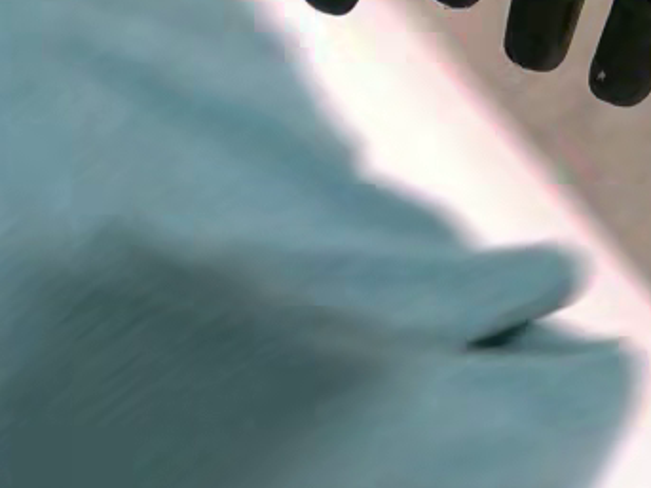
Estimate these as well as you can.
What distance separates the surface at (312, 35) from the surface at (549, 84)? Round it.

Approximately 22 centimetres.

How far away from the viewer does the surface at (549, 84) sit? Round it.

Approximately 68 centimetres.

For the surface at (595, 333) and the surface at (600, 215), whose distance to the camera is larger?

The surface at (600, 215).

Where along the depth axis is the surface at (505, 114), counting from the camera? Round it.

Approximately 71 centimetres.

